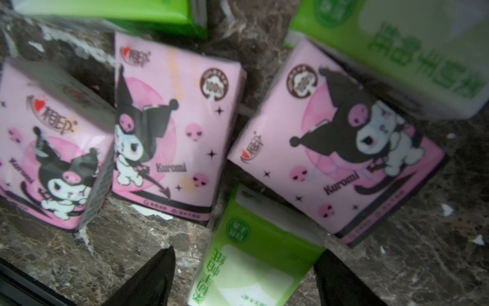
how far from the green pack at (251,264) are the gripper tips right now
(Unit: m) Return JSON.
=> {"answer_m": 0.01}
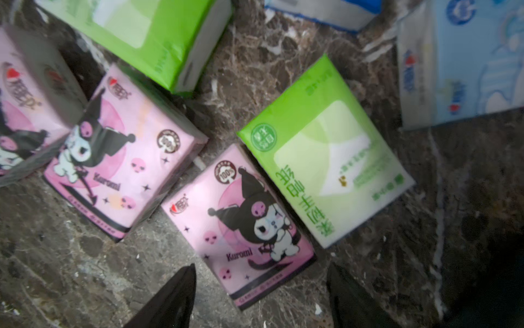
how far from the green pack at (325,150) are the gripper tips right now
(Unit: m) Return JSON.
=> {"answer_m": 0.07}
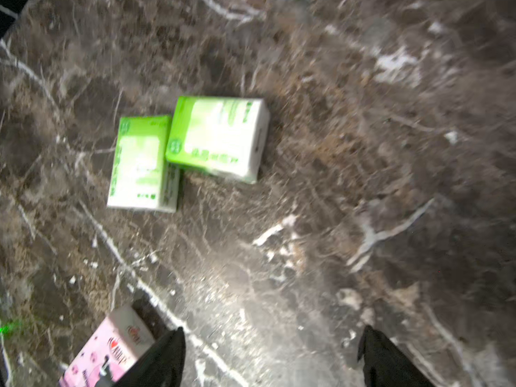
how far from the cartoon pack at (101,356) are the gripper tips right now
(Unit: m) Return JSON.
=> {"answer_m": 0.17}
